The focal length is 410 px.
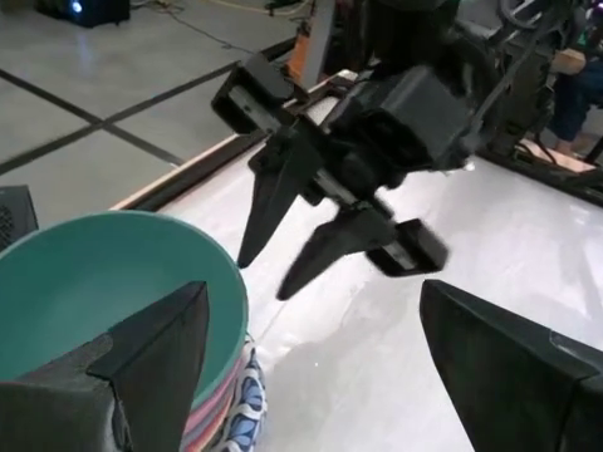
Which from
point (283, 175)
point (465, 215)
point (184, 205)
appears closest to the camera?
point (283, 175)

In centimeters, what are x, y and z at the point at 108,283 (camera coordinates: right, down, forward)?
(-13.4, 4.0, 27.4)

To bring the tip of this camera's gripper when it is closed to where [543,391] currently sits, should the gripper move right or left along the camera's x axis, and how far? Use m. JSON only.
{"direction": "right", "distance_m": 0.035}

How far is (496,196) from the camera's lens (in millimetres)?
712

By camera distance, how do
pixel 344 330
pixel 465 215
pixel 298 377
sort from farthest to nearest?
pixel 465 215, pixel 344 330, pixel 298 377

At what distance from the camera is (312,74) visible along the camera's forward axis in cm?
186.4

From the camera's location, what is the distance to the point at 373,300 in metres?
0.475

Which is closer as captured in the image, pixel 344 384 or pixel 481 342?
pixel 481 342

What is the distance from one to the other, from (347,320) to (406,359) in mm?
71

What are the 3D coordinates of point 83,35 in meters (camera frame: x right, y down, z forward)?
(-1.342, -1.171, 2.420)

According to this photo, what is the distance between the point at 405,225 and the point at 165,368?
0.241m

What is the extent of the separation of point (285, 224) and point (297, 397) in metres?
0.236

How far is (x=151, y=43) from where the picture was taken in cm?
253.3

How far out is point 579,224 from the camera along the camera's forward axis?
0.703m

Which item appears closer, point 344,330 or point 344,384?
point 344,384

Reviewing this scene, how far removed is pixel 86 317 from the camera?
0.868ft

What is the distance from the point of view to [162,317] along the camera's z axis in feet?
0.265

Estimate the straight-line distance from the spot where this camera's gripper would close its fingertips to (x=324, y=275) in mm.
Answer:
380

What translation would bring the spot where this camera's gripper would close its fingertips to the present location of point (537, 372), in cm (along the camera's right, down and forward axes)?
(3.5, 0.4, -4.2)

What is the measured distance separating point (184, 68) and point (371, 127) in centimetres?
239.9

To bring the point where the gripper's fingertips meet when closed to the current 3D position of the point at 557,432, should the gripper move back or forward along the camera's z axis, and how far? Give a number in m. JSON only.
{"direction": "back", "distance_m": 0.046}

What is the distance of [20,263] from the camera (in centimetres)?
23.3

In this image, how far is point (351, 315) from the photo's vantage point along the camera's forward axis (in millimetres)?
452

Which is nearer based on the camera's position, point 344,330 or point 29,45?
point 344,330

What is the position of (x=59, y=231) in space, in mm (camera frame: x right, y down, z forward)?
(-153, 4, 247)

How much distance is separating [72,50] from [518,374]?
2738 mm

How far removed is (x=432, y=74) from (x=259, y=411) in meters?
0.242
